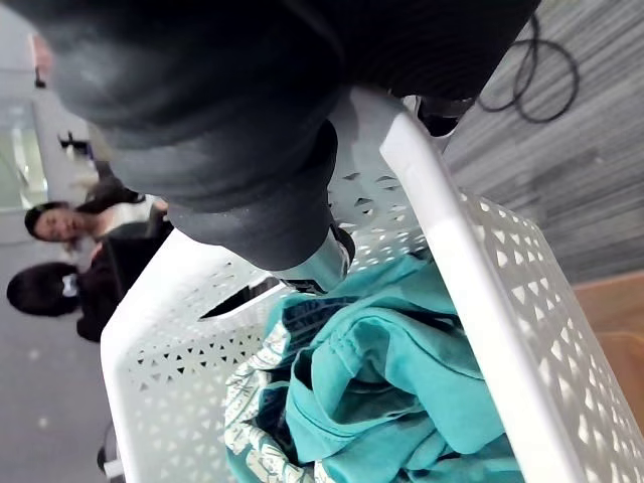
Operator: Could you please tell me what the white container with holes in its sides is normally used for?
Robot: Holding or carrying laundry
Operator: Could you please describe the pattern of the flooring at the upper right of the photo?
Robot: Grey with streaks
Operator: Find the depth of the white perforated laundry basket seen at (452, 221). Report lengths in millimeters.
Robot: 71 millimeters.
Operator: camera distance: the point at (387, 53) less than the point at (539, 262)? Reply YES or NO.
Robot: YES.
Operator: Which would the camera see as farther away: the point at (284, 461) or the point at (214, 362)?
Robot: The point at (214, 362).
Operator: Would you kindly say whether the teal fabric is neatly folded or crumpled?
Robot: Crumpled
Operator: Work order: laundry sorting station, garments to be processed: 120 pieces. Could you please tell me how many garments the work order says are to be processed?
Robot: The work order lists 120 pieces to be processed.
